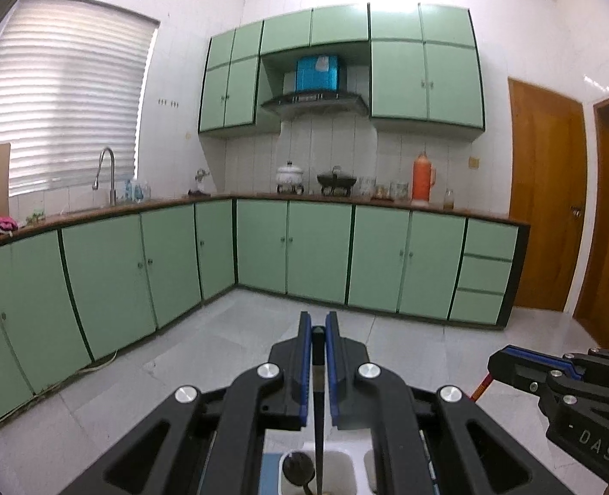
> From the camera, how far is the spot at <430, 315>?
About 159 cm from the camera.
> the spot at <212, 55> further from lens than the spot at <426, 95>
Yes.
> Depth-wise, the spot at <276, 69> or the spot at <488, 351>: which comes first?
The spot at <488, 351> is in front.
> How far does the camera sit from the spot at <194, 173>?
Its depth is about 219 cm.
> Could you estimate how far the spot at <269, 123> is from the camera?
Approximately 209 cm.
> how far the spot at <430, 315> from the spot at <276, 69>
It's about 238 cm.
